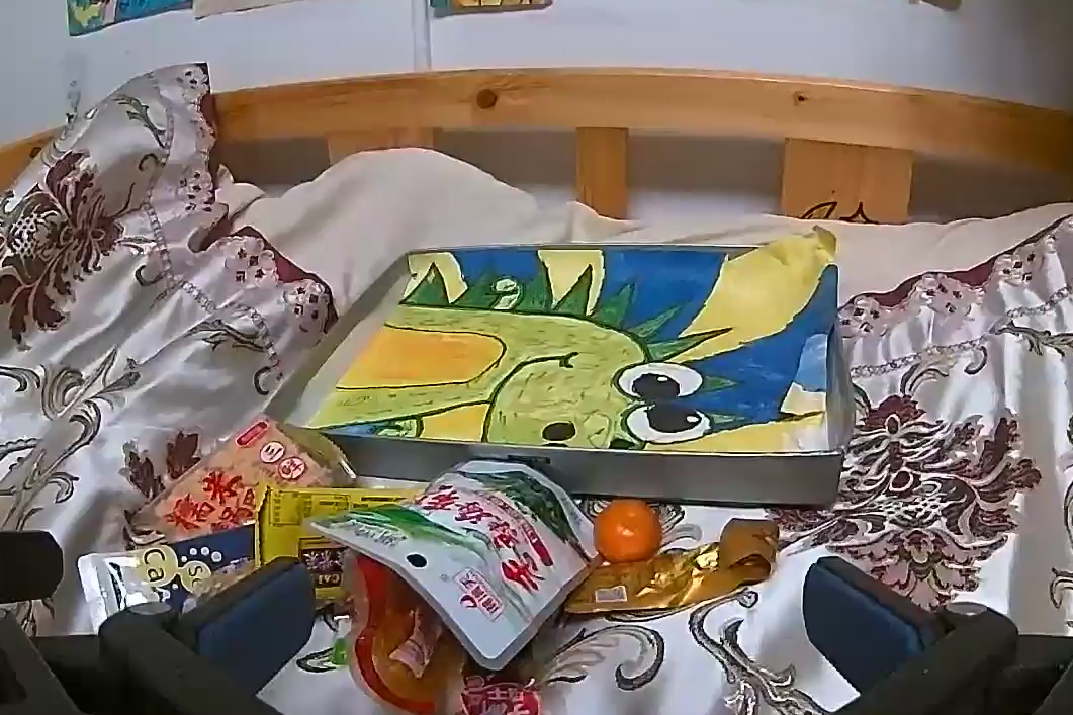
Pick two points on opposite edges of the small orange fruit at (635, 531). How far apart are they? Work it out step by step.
Actual size ≈ 3.3 cm
Endpoints: (595, 531), (662, 531)
Size in the image = 662 - 595 = 67 px
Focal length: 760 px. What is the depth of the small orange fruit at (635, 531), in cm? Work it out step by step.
Distance from the camera = focal length × actual size / size in the image = 760 × 3.3 / 67 = 37.4 cm
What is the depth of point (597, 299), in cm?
59.3
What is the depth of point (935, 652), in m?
0.077
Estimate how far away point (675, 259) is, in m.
0.593
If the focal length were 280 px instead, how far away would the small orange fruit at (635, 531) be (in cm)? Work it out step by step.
Distance from the camera = focal length × actual size / size in the image = 280 × 3.3 / 67 = 13.8 cm
